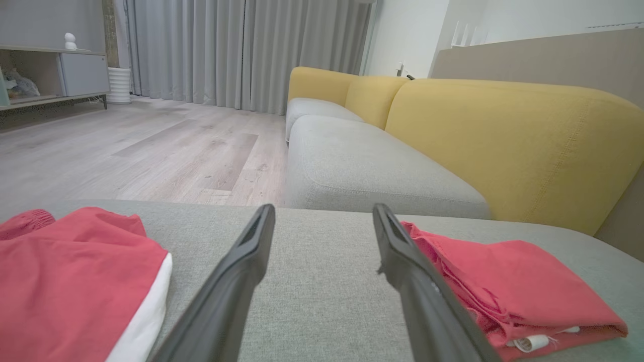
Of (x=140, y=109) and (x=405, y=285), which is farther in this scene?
(x=140, y=109)

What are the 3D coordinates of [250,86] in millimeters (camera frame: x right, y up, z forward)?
(-960, 1420, 3286)

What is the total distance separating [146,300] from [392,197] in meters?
0.544

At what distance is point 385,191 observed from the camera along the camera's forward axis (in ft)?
2.048

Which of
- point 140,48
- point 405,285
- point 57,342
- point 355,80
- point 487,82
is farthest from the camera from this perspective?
point 140,48

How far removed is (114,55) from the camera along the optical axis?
7.827 ft

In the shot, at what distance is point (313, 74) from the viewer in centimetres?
267.9

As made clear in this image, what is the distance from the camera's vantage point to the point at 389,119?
155.6cm

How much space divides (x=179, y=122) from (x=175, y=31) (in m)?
1.567

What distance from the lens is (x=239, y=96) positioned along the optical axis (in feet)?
10.863

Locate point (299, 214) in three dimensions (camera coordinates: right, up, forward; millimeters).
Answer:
(-36, -36, 388)

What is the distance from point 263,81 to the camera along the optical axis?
10.773 feet

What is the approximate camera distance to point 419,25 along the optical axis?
187.4 cm

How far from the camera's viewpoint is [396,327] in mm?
208

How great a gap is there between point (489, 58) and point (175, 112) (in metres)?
2.727

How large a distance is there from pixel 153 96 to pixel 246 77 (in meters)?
1.241

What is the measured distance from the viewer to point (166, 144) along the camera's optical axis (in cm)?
164.4

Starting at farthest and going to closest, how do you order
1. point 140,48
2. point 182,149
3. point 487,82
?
1. point 140,48
2. point 182,149
3. point 487,82

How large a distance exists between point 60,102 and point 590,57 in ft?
11.508

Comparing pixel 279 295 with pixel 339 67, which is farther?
pixel 339 67

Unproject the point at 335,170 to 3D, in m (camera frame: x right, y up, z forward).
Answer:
(0.037, 0.057, 0.655)

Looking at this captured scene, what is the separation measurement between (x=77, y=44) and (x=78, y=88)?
27.70 inches

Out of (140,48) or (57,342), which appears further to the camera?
(140,48)
